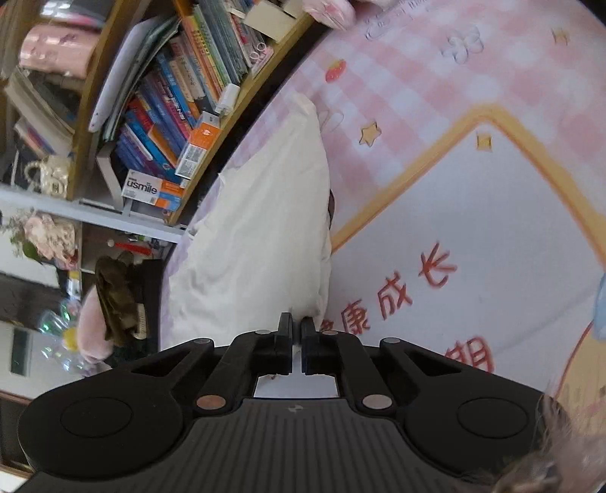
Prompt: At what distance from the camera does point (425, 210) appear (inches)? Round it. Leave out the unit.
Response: 7

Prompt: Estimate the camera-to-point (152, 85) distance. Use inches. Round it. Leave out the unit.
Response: 17

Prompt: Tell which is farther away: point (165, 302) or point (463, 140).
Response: point (165, 302)

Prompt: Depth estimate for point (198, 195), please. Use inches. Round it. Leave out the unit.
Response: 26

